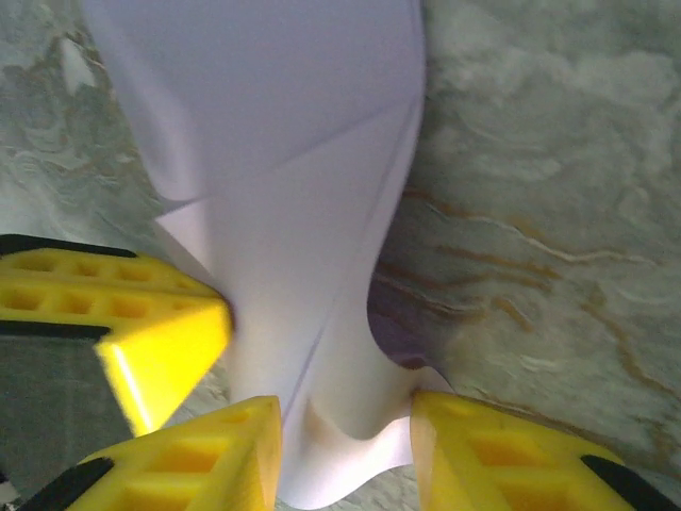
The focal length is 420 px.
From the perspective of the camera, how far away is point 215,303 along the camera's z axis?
0.408ft

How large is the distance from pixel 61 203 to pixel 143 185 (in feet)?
0.25

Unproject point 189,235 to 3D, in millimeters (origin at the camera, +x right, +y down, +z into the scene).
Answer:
(-48, -6, 132)

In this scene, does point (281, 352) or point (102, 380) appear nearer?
point (102, 380)

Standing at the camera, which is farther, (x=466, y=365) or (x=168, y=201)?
(x=168, y=201)

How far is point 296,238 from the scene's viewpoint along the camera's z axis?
105 millimetres

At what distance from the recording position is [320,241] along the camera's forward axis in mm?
101

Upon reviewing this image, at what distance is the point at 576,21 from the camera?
0.193ft

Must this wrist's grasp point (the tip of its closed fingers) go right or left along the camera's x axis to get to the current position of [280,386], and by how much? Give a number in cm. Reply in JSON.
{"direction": "left", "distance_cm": 2.0}

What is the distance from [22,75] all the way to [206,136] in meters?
0.12

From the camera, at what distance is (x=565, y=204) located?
6.7 cm

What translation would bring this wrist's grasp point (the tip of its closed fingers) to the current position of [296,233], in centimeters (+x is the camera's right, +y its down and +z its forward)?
(-1.2, -4.1, 1.1)

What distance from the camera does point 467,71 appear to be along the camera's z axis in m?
0.07

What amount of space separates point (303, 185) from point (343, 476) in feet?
0.26

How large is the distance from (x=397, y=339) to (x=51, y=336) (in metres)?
0.08

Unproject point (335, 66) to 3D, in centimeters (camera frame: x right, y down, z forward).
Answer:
(-0.1, -3.8, 8.4)

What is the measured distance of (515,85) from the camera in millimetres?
66

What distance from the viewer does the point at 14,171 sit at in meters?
0.21

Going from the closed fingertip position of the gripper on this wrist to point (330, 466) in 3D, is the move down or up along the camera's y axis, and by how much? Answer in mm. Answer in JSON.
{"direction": "down", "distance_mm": 24}

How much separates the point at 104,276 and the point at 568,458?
0.403ft

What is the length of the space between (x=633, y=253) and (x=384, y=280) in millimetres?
47

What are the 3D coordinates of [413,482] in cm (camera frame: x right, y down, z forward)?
(1.9, 5.9, 10.7)

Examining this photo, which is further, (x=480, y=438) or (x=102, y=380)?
(x=102, y=380)

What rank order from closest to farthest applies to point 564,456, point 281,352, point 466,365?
point 564,456 → point 466,365 → point 281,352

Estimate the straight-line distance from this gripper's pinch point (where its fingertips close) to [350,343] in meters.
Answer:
0.02

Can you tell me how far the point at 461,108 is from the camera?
7.2 centimetres

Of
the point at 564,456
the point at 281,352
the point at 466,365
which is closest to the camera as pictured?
the point at 564,456
